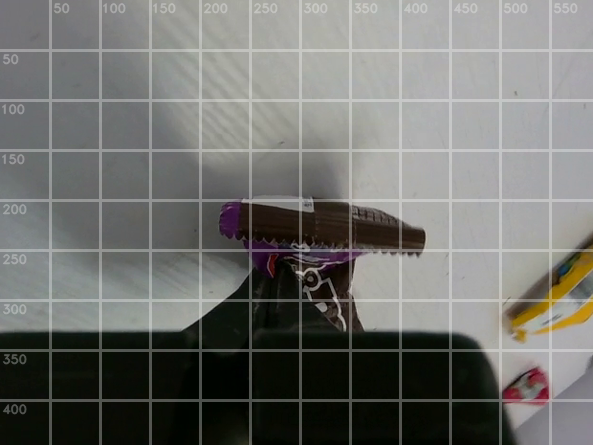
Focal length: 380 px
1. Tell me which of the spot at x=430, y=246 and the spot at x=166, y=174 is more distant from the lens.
the spot at x=430, y=246
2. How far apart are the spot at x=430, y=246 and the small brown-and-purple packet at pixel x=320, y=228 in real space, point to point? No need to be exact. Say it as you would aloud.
eleven centimetres
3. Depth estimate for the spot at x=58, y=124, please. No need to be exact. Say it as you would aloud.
nine centimetres
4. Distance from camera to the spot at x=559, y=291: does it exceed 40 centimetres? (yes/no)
no
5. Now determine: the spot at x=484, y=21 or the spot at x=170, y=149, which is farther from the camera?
the spot at x=484, y=21
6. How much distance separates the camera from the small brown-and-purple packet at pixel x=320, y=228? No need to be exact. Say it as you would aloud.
eleven centimetres
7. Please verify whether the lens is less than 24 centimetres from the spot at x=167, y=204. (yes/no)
yes
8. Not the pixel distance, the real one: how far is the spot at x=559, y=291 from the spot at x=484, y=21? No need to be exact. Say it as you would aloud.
twenty-five centimetres
